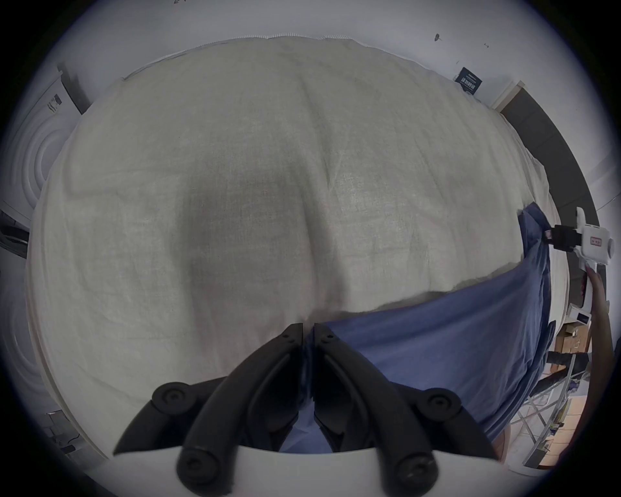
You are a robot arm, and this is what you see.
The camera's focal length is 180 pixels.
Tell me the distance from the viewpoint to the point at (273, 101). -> It's 16.7 centimetres away.
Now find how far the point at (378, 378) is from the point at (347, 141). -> ~18.7 centimetres
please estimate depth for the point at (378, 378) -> Roughly 5.6 centimetres from the viewpoint.
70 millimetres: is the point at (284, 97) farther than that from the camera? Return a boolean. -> true
